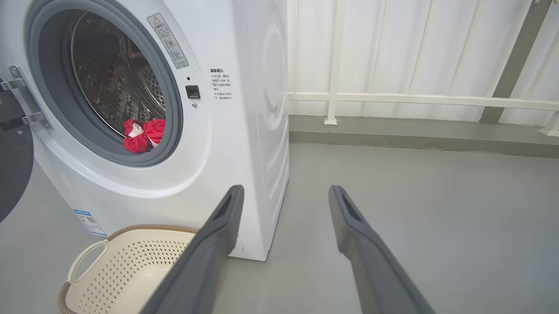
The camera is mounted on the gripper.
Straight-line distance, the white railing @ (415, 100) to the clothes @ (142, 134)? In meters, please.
1.183 meters
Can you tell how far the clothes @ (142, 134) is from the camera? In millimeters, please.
506 millimeters
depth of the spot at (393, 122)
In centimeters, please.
115.8 centimeters
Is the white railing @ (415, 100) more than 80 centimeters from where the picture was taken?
yep
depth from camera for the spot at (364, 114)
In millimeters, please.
1225 millimeters
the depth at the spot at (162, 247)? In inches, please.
21.7 inches
